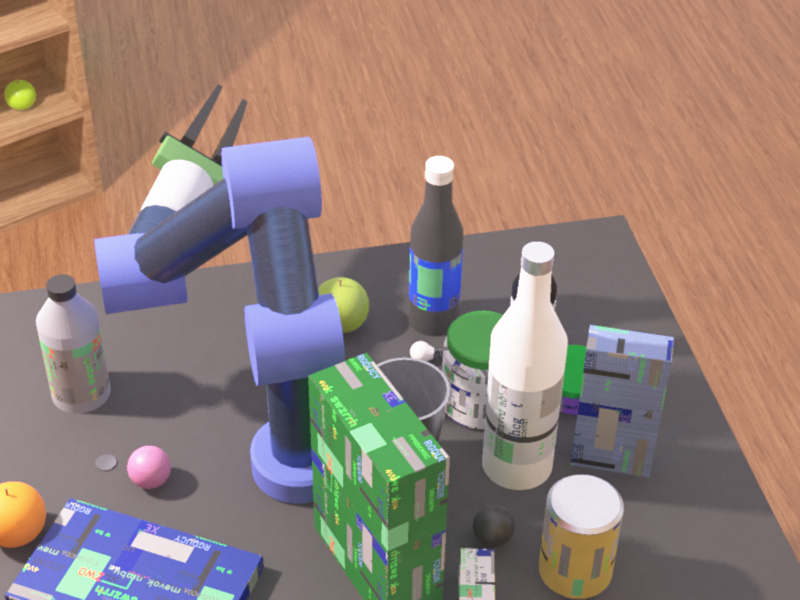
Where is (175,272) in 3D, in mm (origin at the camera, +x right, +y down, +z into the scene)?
(-231, -28, 1530)

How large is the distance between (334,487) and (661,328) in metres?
0.523

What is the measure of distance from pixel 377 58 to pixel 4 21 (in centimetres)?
96.9

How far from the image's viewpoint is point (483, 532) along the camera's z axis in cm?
150.3

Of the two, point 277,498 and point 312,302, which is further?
point 277,498

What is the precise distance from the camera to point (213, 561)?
4.869 feet

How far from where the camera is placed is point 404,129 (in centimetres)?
328.8

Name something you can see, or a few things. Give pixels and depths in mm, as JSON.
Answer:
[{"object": "box", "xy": [377, 484], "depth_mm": 1321}, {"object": "can", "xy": [580, 536], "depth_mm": 1410}]

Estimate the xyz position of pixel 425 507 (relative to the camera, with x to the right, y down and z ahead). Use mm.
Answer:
(23, 188, 1347)

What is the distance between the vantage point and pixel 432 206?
1.643m

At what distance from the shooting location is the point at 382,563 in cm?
138.4

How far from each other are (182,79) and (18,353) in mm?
1788

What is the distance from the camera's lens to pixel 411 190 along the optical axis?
3.129 meters

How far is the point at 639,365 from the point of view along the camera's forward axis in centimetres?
149.1

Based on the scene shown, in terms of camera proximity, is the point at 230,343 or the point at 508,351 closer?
the point at 508,351

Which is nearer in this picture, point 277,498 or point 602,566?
point 602,566

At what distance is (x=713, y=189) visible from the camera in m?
3.144

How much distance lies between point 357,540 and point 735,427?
137.0 cm
